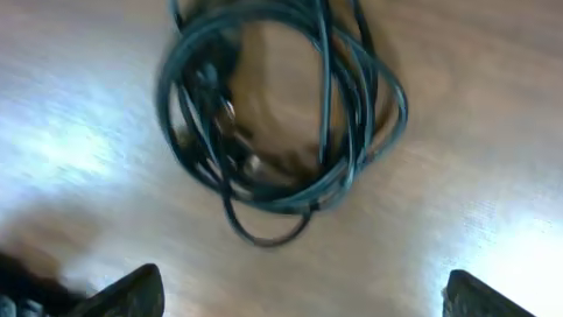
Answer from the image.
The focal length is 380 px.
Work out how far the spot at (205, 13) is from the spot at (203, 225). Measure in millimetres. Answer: roughly 166mm
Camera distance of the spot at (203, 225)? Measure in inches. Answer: Close to 12.5in.
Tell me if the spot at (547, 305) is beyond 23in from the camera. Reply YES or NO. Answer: NO
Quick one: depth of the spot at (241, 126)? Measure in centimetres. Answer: It's roughly 28.1cm from the lens.
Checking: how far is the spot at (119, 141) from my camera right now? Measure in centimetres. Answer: It's roughly 32.3cm from the lens.
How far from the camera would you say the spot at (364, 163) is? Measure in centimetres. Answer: Depth: 25.4cm.
